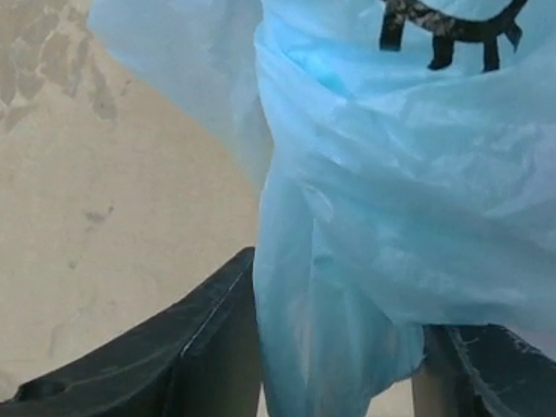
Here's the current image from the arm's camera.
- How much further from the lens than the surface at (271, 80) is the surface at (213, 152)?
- 25.4 centimeters
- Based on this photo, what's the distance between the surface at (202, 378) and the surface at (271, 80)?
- 4.1 centimeters
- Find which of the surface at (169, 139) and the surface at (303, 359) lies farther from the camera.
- the surface at (169, 139)
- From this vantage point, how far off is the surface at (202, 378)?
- 9.2 centimeters
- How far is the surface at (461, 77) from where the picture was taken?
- 7.4 centimeters
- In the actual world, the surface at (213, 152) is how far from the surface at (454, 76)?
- 26.9 centimeters
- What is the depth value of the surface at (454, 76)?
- 7.4 centimeters
